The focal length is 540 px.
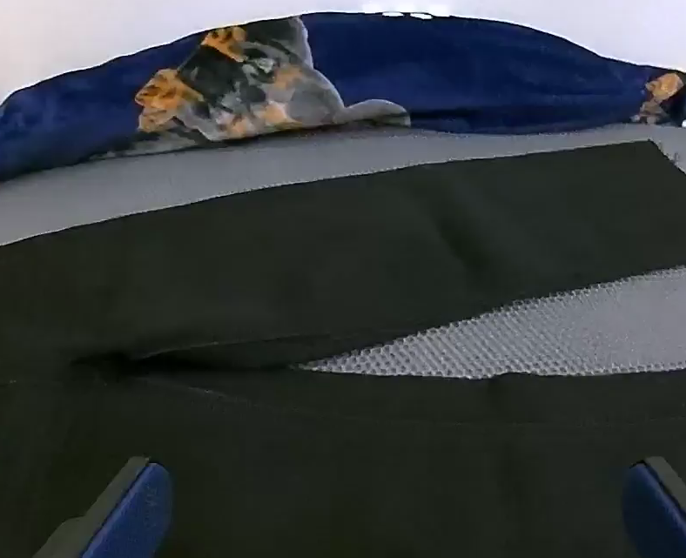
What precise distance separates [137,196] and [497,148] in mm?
364

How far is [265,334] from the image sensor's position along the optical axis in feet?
1.068

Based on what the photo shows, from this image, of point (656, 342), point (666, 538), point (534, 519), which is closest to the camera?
point (666, 538)

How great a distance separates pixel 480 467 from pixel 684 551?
18.9cm

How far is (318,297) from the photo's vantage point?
0.362 m

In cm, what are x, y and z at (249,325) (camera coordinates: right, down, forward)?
(-5.9, 2.9, 33.5)

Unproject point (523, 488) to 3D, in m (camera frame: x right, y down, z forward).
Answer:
(0.088, 0.103, 0.239)

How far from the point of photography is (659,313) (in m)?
0.322

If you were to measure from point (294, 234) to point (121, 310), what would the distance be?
0.146m

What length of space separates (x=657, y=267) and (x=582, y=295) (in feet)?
0.248

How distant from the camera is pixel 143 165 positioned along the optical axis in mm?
566

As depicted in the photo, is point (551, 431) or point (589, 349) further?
point (589, 349)

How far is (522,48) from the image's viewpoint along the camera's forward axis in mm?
513

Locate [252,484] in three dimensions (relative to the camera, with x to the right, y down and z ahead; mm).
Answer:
(-48, 105, 260)

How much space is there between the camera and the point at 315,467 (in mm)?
265

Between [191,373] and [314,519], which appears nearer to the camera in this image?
[314,519]

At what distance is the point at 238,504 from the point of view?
252 mm

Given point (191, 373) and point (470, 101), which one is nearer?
point (191, 373)

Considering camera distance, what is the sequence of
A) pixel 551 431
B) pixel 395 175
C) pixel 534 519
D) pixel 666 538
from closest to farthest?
pixel 666 538 → pixel 534 519 → pixel 551 431 → pixel 395 175

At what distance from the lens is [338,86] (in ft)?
1.691

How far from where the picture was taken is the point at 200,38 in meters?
0.534

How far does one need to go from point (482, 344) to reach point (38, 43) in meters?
0.665

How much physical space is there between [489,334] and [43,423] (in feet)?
0.947
